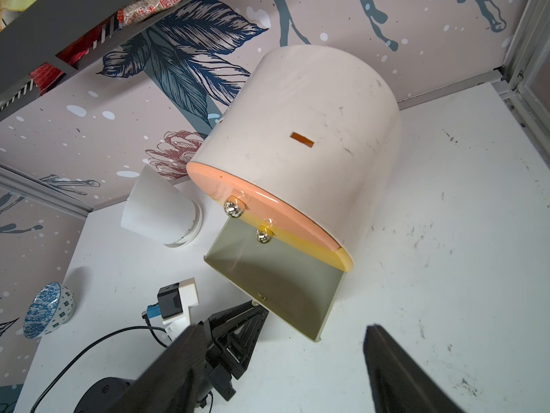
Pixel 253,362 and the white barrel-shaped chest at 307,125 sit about 14.1 inches from each other.
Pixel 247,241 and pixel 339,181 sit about 8.8 inches from each other.
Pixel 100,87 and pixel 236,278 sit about 18.2 inches from each other.
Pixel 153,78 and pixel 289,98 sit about 15.1 inches from each other.
